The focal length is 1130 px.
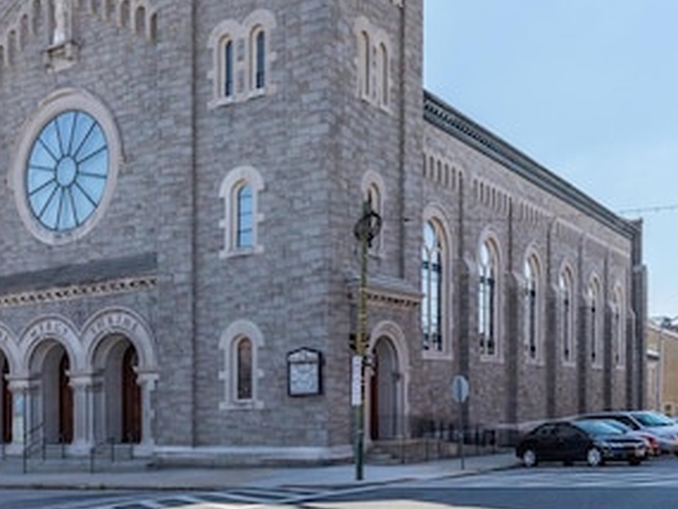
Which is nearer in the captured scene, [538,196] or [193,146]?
[193,146]

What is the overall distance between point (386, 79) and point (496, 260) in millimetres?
13901

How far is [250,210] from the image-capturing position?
30622mm

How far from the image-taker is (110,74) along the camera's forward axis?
3508cm

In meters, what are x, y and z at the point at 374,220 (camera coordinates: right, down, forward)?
(0.87, -0.88, 28.68)

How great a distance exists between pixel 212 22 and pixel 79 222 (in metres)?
8.43

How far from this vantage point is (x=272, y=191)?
98.5ft

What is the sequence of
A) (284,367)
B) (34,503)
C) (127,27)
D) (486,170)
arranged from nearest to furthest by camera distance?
(34,503) < (284,367) < (127,27) < (486,170)

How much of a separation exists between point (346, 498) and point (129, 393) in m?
15.4

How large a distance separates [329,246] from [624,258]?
134ft

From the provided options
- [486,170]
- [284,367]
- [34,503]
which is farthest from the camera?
[486,170]

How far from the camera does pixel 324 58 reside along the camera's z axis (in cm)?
2926

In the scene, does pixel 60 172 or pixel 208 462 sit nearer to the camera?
pixel 208 462

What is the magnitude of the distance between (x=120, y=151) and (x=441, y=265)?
39.0 ft

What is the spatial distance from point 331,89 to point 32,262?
43.5 feet

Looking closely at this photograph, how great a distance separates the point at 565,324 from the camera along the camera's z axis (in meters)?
53.6

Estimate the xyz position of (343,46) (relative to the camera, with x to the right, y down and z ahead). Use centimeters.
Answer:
(14, -553, 3004)

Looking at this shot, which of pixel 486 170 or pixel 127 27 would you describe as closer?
pixel 127 27

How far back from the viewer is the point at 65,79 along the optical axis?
119ft

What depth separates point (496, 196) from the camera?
4502cm

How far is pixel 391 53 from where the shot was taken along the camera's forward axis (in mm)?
33631

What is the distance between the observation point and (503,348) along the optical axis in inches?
1768

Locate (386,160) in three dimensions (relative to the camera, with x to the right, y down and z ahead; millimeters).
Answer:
(1350, -2715, 32889)
